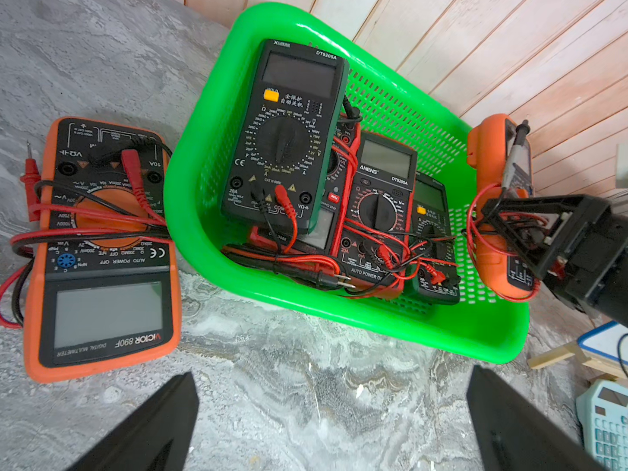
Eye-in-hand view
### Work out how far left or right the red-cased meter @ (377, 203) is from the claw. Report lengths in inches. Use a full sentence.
Laterally, the red-cased meter @ (377, 203) lies away from the gripper tips by 2.0 in right.

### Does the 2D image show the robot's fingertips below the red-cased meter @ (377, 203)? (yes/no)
Yes.

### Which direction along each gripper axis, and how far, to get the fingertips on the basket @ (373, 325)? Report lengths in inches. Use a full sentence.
The TCP reaches the basket @ (373, 325) after a tool-frame translation of 1.2 in right, 3.1 in down and 3.9 in forward.

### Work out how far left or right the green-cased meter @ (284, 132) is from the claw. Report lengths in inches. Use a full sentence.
Laterally, the green-cased meter @ (284, 132) lies away from the gripper tips by 1.6 in left.

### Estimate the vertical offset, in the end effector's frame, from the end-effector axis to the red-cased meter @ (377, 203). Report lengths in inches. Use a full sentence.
The up/down offset of the red-cased meter @ (377, 203) from the tool axis, in gripper coordinates, is 1.8 in down.

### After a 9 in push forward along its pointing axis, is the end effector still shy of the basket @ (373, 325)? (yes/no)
No.

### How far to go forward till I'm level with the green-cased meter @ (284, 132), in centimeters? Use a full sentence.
Looking down the gripper's axis, the fingertips are behind the green-cased meter @ (284, 132) by 18.2 cm.

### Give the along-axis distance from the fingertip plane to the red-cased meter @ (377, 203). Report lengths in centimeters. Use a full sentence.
The approach depth from the fingertips to the red-cased meter @ (377, 203) is about 23.5 cm.

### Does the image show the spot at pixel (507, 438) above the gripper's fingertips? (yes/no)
No.

